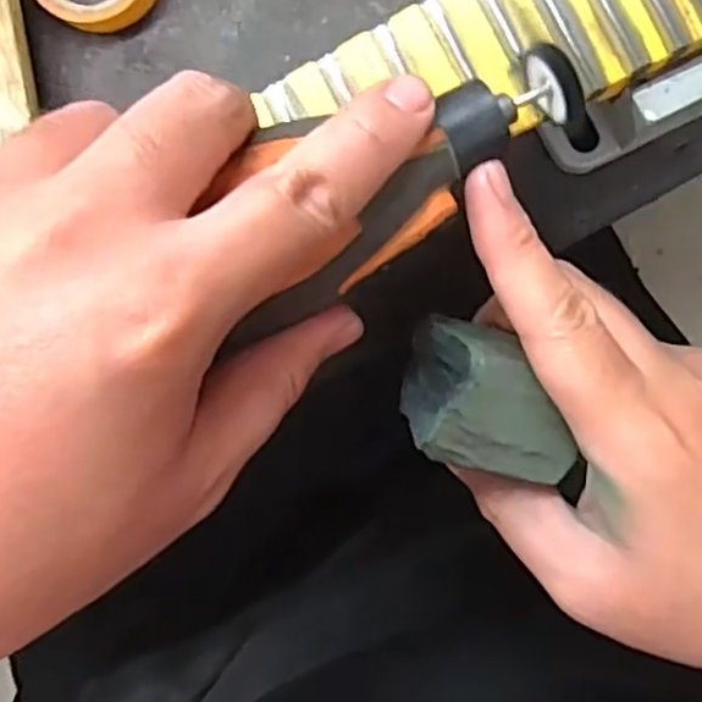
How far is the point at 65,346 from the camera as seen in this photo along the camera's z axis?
0.163 metres

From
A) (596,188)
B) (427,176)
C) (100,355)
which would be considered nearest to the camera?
(100,355)

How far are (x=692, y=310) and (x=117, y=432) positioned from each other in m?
0.966

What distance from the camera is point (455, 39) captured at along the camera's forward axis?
0.245 meters

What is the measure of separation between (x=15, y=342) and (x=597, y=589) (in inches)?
7.02

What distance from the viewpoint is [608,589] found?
24.5 centimetres

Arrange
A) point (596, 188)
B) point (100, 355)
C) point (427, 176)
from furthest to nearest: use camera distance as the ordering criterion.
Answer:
point (596, 188) > point (427, 176) > point (100, 355)

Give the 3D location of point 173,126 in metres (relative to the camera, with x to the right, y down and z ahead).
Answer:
(-0.039, -0.051, 0.183)

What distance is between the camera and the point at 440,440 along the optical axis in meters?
0.242

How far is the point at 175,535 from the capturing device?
20.4cm

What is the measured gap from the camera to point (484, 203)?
22.5 cm

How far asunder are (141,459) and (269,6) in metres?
0.212

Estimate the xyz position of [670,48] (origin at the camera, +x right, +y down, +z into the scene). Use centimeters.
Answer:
(10.1, -9.6, 23.6)

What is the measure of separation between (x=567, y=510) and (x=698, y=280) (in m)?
0.841

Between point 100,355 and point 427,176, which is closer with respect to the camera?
point 100,355

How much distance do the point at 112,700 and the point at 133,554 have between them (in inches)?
13.42

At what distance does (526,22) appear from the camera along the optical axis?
240 millimetres

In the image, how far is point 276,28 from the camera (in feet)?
1.037

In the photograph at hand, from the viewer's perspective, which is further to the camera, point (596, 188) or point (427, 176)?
point (596, 188)

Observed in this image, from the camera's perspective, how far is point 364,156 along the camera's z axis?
198 mm

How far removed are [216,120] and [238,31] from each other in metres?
0.148

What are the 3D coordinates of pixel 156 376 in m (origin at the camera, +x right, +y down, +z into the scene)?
(-0.038, 0.004, 0.169)
